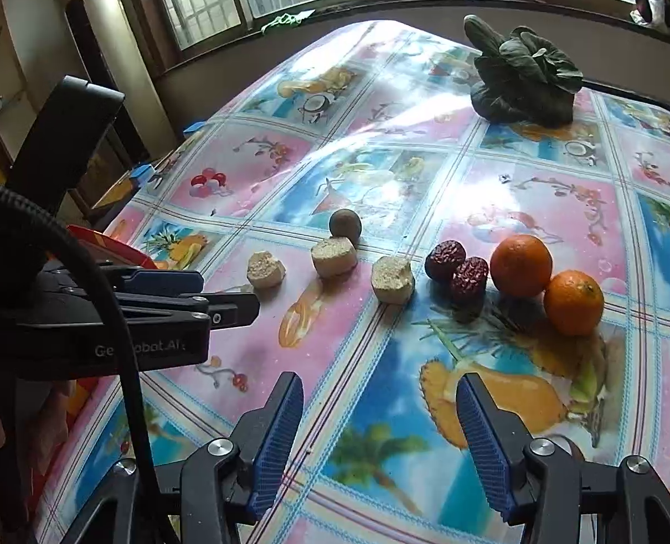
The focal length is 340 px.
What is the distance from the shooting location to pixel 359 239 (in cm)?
23.3

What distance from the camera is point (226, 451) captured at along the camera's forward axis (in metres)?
0.075

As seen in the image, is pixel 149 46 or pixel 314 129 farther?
pixel 149 46

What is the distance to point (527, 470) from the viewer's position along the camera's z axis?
0.063 m

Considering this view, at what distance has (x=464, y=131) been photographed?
0.313 metres

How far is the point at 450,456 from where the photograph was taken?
0.126m

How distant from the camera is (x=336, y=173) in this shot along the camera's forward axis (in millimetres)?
305

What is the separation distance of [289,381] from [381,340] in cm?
7.8

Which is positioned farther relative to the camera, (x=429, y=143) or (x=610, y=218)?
(x=429, y=143)

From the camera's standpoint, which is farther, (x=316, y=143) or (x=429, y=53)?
(x=429, y=53)

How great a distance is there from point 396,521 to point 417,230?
176mm

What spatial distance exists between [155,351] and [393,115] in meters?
0.356

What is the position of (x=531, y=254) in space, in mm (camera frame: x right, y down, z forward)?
(97, -10, 150)

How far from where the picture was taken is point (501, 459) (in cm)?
6.7

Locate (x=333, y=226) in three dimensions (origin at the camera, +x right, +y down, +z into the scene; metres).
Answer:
(-0.002, -0.031, 0.227)

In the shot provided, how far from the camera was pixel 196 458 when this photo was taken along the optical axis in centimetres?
7.1

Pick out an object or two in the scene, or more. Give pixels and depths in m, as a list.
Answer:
- dark leafy vegetable (526, 78): 0.283 m
- dates (456, 264): 0.180 m

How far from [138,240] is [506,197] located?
362 mm
